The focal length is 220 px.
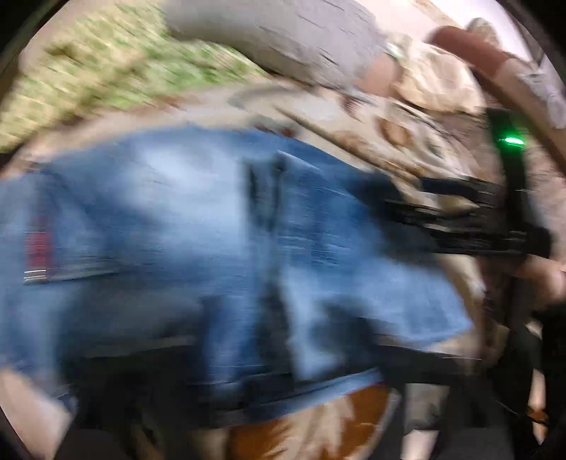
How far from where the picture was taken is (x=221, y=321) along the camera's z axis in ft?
0.378

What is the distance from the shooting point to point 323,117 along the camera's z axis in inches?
12.45

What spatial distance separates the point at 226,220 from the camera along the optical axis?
0.480 feet

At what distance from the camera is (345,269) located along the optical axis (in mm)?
151

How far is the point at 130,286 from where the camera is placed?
10.4 centimetres

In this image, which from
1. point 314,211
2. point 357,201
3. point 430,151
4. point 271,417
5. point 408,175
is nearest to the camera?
point 271,417

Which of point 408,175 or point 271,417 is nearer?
point 271,417

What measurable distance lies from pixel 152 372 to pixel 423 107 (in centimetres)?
90.6

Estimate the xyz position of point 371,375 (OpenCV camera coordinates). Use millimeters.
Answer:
(61, 91, 120)

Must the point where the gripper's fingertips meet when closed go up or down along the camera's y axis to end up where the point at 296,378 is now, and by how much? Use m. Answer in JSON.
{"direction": "down", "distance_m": 0.044}

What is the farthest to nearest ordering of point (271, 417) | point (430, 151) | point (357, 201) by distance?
point (430, 151) → point (357, 201) → point (271, 417)

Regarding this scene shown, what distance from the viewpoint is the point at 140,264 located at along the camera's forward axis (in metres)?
0.112

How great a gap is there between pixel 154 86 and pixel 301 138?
0.931 ft

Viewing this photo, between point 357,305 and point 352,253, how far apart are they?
0.129 ft

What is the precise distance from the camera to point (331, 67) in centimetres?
33.7

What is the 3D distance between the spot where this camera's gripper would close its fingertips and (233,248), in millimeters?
46

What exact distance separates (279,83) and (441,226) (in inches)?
16.75

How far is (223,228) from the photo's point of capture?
14.4 centimetres

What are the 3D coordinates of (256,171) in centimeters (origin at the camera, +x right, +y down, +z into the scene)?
(-2.0, -5.6, 16.0)

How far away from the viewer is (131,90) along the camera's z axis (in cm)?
23.7

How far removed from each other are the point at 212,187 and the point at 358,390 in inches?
7.03

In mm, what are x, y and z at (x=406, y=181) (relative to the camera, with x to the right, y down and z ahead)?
(179, -89, 267)

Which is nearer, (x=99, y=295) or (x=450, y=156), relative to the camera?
(x=99, y=295)

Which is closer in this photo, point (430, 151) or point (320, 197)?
point (320, 197)

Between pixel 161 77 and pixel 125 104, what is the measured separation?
3.29 inches

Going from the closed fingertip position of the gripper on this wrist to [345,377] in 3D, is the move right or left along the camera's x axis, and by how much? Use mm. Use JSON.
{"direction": "right", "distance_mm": 41}

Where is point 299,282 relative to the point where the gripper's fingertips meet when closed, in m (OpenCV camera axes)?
(0.012, -0.009, 0.007)
